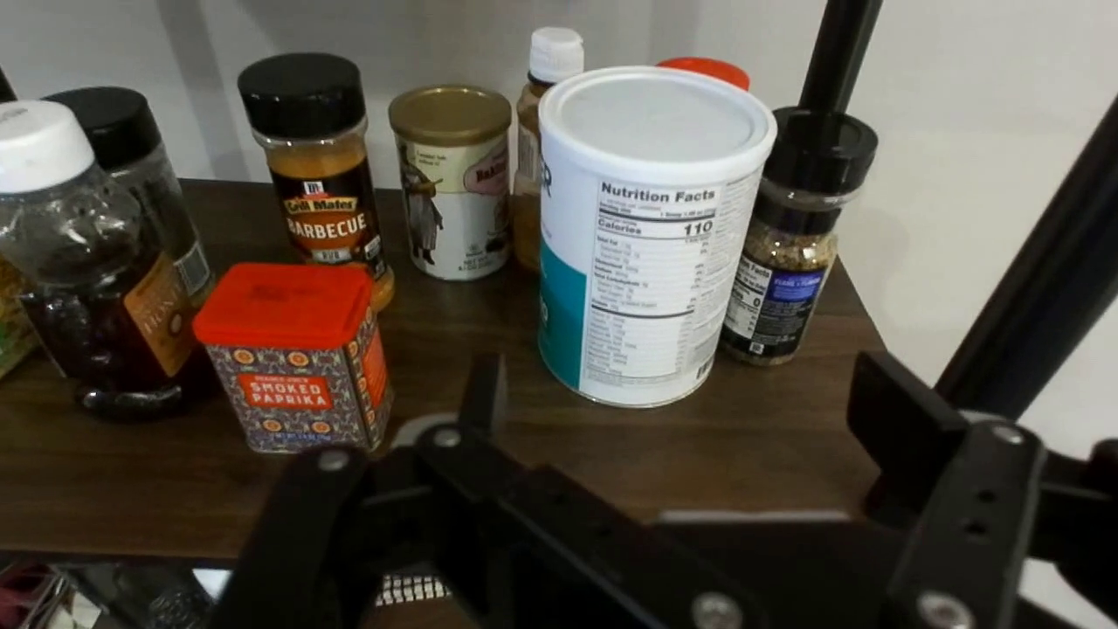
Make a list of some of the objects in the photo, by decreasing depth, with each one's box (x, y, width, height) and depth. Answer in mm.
baking powder can: [389, 86, 122, 194]; 347 mm
red lid container: [657, 57, 93, 34]; 346 mm
white cap bottle: [529, 27, 55, 57]; 336 mm
black lid seasoning jar: [44, 86, 171, 222]; 307 mm
barbecue seasoning bottle: [238, 53, 157, 258]; 294 mm
black lid seasoning jar: [721, 107, 157, 259]; 284 mm
barbecue seasoning bottle: [0, 101, 214, 320]; 271 mm
red lid container: [193, 263, 180, 86]; 267 mm
red smoked paprika tin: [193, 263, 200, 190]; 259 mm
baking powder can: [539, 66, 237, 341]; 247 mm
white cap bottle: [0, 100, 94, 95]; 236 mm

